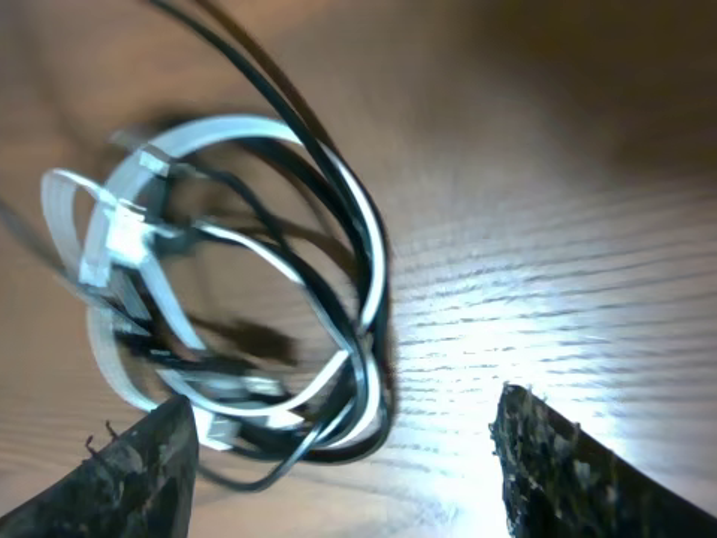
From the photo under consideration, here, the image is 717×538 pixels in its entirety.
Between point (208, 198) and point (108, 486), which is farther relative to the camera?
point (208, 198)

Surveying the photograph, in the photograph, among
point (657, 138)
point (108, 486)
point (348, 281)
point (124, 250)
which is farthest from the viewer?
point (124, 250)

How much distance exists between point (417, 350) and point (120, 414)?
0.180 meters

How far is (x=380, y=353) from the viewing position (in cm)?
18.4

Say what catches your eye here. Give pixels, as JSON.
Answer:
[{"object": "white cable", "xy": [102, 223]}]

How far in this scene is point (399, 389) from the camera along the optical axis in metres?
0.185

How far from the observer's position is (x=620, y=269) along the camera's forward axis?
14.4 cm

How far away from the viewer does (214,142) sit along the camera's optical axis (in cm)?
18.5

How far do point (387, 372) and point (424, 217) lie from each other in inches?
2.45

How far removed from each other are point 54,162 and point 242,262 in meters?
0.112

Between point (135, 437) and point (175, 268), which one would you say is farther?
point (175, 268)

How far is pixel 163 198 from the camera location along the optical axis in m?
0.200

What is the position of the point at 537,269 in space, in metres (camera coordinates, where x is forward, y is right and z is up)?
(0.153, 0.055, 0.000)

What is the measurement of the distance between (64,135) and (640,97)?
22.6cm

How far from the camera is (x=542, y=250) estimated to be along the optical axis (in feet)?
0.496

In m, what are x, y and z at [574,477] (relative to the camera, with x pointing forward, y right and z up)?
(0.070, 0.031, -0.030)

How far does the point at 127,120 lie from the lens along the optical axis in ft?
0.650

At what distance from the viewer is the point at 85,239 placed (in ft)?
0.744
